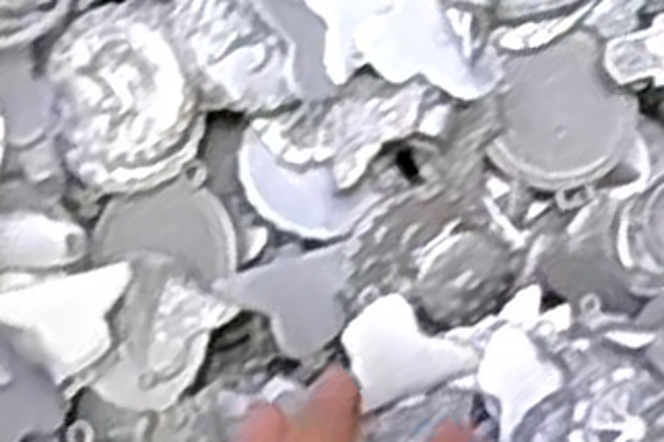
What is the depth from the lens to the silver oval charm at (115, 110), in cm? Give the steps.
Edge pixels: (128, 3), (127, 193)
Real span across the view ≈ 4.5 cm
Span in the image = √((128 − 127)² + (193 − 3)²) = 190 px
Focal length ≈ 1530 px
Depth = focal length × real span / span in the image = 1530 × 4.5 / 190 = 36.2 cm
